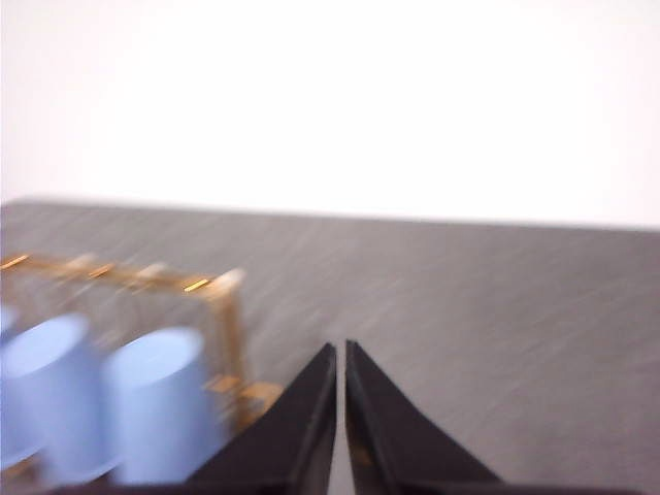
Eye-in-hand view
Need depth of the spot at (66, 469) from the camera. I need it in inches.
11.3 inches
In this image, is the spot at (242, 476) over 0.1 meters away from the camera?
nope
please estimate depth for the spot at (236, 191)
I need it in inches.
28.4 inches
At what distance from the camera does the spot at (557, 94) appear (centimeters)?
58.9 centimeters
